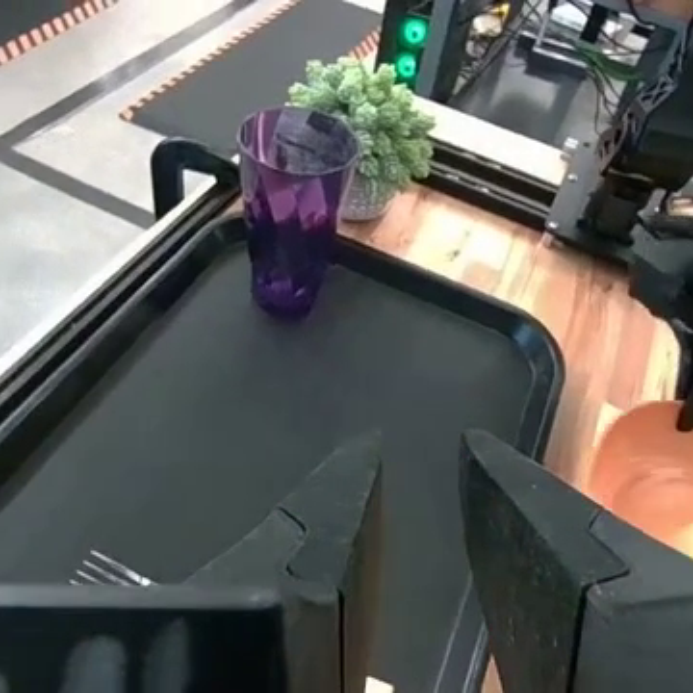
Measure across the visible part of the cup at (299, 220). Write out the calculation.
True span ≈ 17.5 cm
Opposite edges: (299, 108), (299, 318)
Span in the image = 318 − 108 = 210 px
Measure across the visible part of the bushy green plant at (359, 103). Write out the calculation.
True span ≈ 14.9 cm
Opposite edges: (319, 62), (428, 173)
Span in the image = √((428 − 319)² + (173 − 62)²) = 156 px
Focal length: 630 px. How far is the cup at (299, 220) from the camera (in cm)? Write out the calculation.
Distance = focal length × true span / span in the image = 630 × 17.5 / 210 = 52.5 cm
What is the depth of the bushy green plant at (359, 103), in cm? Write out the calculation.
Distance = focal length × true span / span in the image = 630 × 14.9 / 156 = 60.2 cm
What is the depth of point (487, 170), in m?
0.740
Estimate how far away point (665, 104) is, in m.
0.557
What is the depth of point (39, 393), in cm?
45.0
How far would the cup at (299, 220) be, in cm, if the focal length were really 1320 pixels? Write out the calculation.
Distance = focal length × true span / span in the image = 1320 × 17.5 / 210 = 110.0 cm
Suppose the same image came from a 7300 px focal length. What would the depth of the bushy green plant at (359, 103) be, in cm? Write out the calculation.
Distance = focal length × true span / span in the image = 7300 × 14.9 / 156 = 697.2 cm
